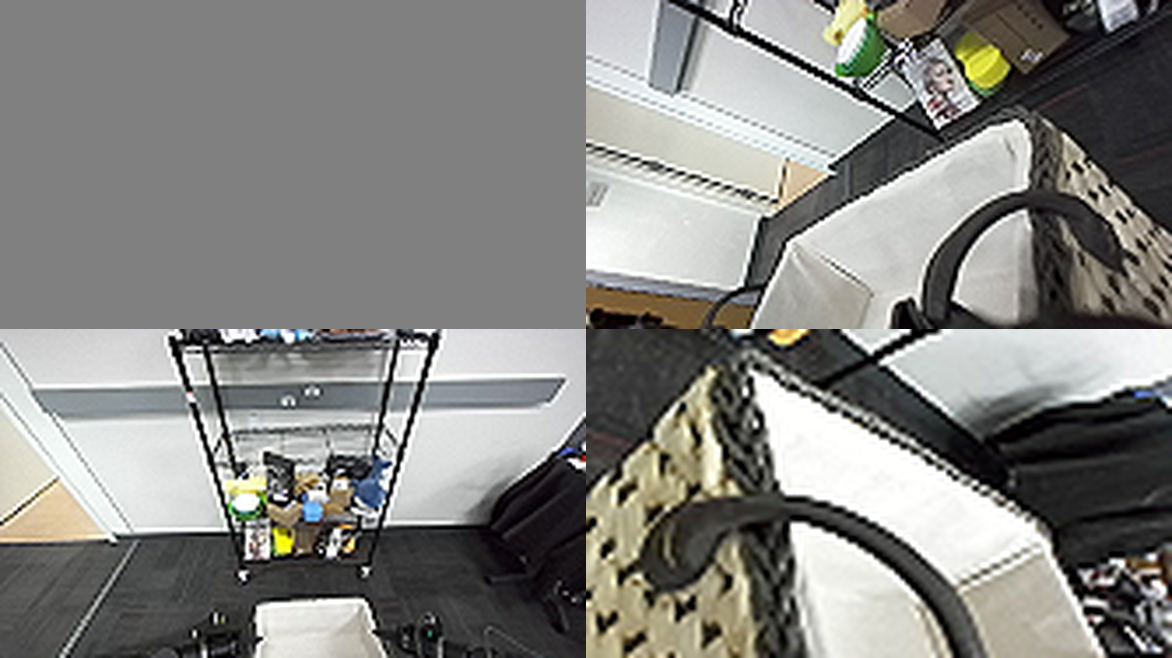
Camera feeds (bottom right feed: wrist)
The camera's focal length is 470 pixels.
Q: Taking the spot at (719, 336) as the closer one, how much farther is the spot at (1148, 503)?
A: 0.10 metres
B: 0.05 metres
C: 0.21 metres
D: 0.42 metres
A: D
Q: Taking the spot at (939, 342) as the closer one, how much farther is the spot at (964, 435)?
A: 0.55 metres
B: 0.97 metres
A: A
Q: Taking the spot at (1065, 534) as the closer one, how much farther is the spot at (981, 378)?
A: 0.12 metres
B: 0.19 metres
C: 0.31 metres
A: C
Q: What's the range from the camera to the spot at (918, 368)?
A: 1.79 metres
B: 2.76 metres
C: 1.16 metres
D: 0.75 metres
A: A
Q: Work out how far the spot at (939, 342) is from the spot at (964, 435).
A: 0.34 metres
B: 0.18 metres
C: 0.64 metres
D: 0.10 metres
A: C
